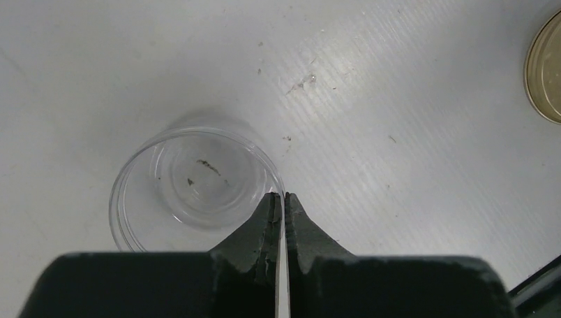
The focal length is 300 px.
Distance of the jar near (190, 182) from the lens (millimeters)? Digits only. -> 205
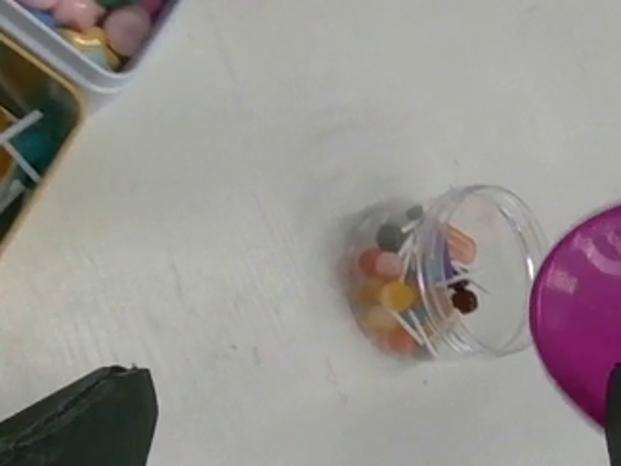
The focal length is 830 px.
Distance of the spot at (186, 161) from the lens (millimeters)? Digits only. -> 371
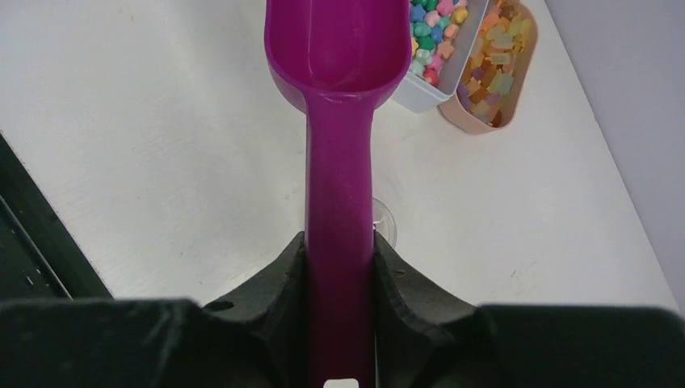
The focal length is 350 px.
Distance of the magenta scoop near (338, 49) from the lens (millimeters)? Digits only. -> 137
